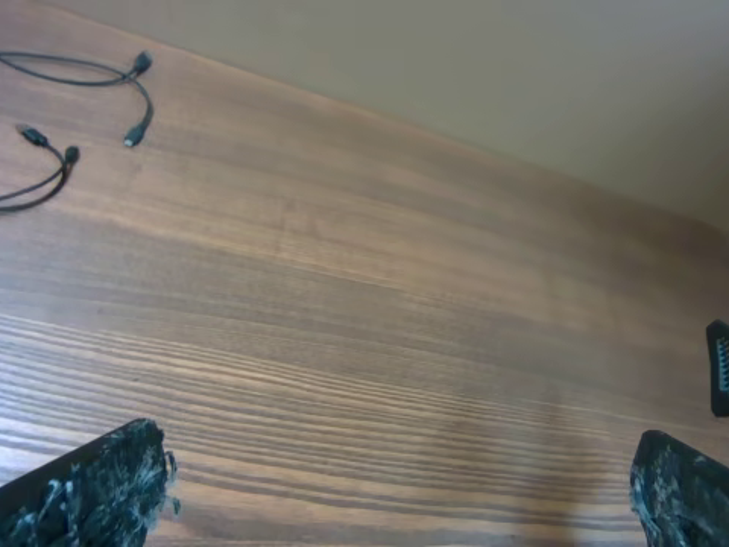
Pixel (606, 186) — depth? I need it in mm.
Roughly 930 millimeters.
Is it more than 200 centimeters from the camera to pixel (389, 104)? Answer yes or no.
No
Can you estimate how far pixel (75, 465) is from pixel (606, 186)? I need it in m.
1.020 meters or so.
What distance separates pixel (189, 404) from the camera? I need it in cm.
Around 40.7 centimeters.
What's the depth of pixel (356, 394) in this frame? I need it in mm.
That's 462 millimeters.
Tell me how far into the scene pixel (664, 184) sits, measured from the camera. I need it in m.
Depth: 0.924 meters.
